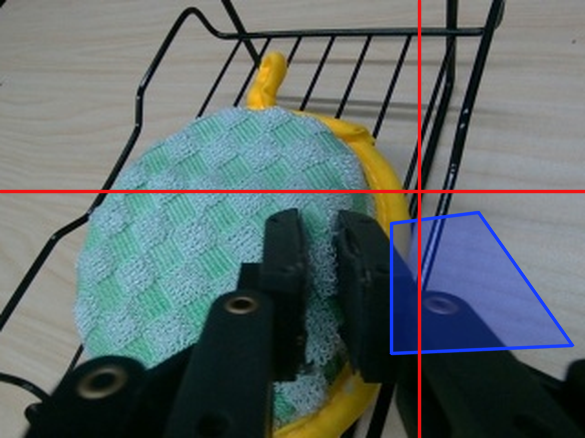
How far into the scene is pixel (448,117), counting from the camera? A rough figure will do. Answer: 18 centimeters
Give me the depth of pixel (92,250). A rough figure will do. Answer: 11 centimeters
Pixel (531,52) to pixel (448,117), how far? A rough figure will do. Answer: 5 centimeters
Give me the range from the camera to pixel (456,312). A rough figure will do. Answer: 7 centimeters
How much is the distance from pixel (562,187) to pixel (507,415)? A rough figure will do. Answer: 14 centimeters
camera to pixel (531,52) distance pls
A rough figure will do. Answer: 18 centimeters
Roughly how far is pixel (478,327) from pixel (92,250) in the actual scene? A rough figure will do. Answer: 10 centimeters
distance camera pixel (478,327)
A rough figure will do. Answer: 6 centimeters
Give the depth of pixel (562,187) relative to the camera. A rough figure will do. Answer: 15 centimeters
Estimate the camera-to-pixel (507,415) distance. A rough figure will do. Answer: 5 centimeters
